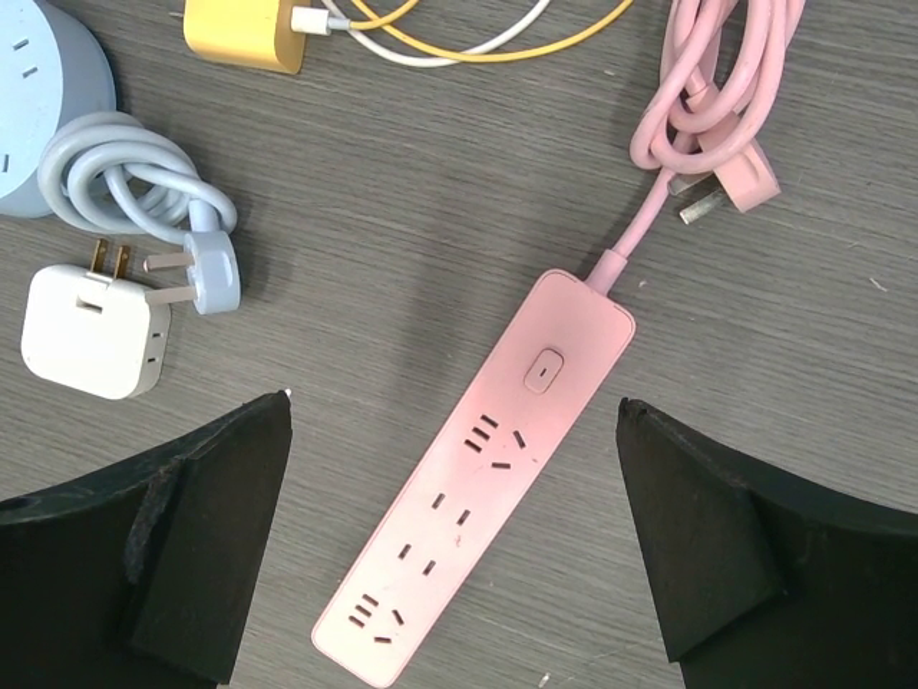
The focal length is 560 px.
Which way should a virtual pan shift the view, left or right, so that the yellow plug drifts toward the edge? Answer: right
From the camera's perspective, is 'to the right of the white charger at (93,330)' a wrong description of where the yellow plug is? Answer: no
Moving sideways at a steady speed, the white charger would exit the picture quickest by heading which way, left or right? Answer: left
